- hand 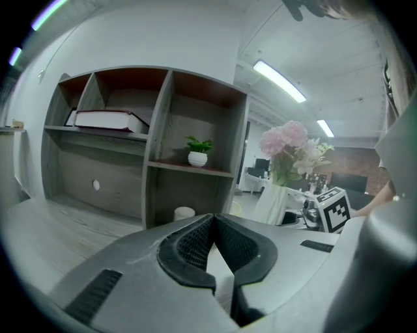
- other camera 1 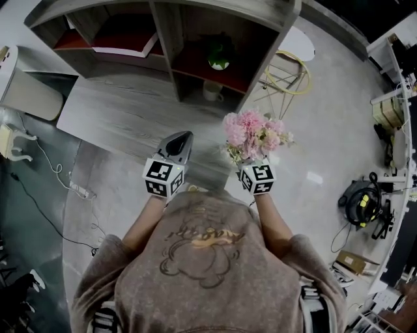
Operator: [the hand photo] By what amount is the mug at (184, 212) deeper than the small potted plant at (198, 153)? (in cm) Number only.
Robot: 5.5
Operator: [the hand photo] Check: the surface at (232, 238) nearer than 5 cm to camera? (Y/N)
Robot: N
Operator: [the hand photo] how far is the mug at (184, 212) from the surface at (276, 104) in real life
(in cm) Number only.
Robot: 320.9
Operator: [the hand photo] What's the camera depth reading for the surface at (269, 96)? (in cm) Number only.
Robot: 189.8
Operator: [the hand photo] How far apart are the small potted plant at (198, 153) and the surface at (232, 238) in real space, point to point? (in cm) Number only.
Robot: 26.0
